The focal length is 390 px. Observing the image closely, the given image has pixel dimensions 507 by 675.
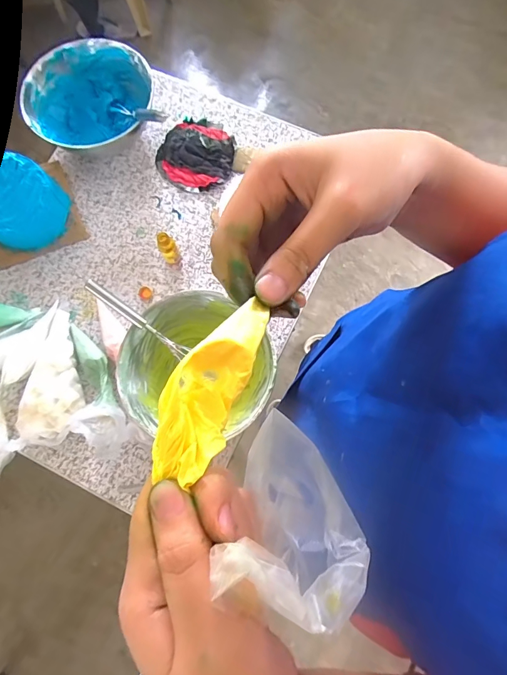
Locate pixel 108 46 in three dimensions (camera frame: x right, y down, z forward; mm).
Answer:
(-271, -546, 724)

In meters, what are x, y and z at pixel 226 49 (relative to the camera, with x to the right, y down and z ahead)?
(-0.110, -1.191, 1.596)

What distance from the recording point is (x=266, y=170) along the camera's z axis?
0.589 feet

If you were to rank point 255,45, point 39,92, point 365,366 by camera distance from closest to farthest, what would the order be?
1. point 365,366
2. point 39,92
3. point 255,45

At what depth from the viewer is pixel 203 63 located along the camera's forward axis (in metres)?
1.567

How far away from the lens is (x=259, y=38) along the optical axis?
1.547 meters

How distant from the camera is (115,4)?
5.214 feet

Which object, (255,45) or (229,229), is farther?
(255,45)

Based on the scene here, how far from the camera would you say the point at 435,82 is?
1586mm

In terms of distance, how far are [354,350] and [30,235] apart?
631 millimetres

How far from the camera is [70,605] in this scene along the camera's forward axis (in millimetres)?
1241

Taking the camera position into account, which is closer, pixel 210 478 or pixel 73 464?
pixel 210 478

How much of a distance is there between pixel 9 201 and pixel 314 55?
146.4 cm

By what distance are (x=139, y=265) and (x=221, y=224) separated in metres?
0.592

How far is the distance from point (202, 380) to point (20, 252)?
2.399 feet

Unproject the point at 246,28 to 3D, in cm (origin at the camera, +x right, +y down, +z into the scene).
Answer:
(-2.6, -123.5, 154.2)

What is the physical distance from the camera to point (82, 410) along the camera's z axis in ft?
1.981

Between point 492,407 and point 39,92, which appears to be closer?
point 492,407

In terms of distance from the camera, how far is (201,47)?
5.234 feet

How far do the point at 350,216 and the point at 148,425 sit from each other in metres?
0.506

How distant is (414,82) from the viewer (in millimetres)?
1593

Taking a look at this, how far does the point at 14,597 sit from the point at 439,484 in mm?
1600

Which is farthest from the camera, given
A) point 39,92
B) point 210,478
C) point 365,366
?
point 39,92
